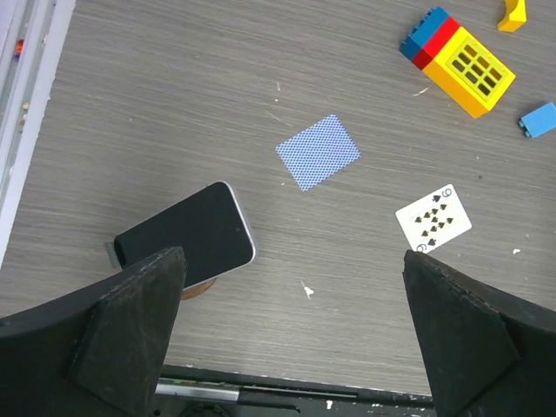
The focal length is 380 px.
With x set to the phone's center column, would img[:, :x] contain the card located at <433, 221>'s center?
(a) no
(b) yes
(a)
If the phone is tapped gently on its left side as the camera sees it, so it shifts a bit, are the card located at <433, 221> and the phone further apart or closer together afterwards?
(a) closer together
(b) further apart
(a)
